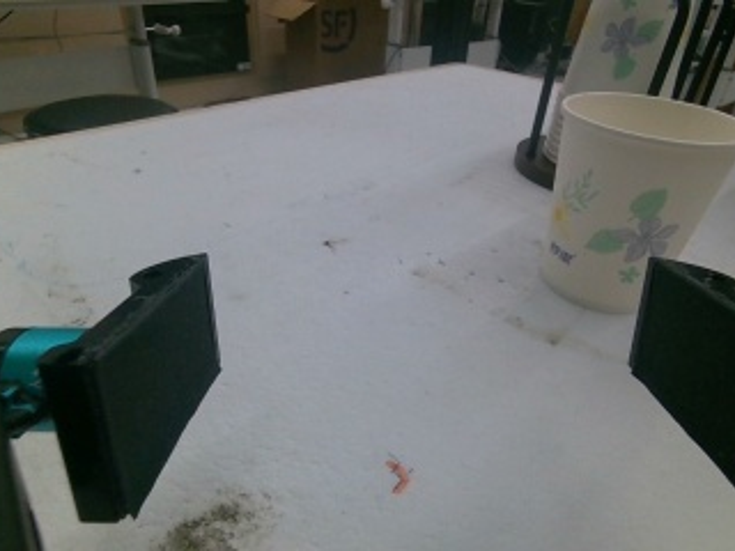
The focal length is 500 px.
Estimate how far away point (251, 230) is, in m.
0.266
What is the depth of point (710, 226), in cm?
30.8
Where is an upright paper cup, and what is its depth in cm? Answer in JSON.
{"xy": [635, 200], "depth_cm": 18.9}
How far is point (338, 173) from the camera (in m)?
0.340
